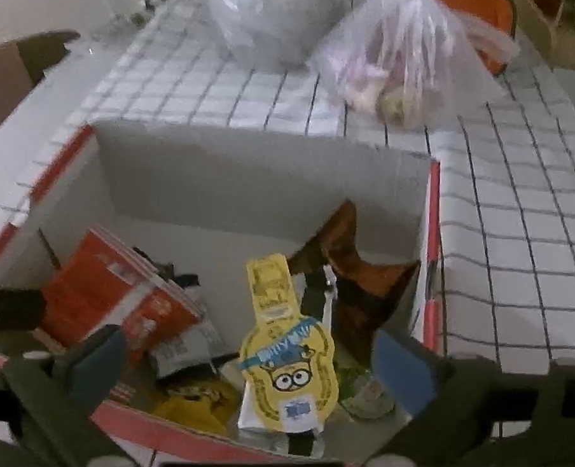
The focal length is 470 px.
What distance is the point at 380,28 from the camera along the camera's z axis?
475 mm

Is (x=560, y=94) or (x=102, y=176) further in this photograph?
(x=560, y=94)

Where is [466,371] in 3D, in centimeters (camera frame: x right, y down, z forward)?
(3.6, 2.7, 8.7)

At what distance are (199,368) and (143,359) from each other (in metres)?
0.039

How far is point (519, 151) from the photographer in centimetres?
49.3

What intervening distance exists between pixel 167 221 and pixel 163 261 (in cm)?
4.5

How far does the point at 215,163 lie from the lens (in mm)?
365

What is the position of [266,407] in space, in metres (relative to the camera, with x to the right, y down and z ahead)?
(-0.010, 0.091, 0.236)

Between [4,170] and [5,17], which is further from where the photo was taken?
[5,17]

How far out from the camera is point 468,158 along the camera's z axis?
18.78 inches

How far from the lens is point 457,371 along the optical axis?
3.50 inches

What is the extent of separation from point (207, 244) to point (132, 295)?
120 mm

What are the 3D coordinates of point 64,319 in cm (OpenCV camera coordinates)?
(-13.2, 5.2, 25.8)

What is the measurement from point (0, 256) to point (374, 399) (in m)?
0.268

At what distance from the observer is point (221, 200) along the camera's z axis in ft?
1.279

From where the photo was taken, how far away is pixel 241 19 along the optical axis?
1.887ft

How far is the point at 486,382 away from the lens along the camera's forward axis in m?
0.081

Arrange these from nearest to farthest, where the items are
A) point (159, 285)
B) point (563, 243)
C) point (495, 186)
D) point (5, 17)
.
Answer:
point (159, 285) < point (563, 243) < point (495, 186) < point (5, 17)

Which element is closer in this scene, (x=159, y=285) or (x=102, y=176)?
(x=159, y=285)

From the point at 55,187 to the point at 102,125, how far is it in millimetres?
71

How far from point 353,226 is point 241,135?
0.106 metres

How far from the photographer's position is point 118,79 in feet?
2.049

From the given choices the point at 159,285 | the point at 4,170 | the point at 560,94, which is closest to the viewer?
the point at 159,285
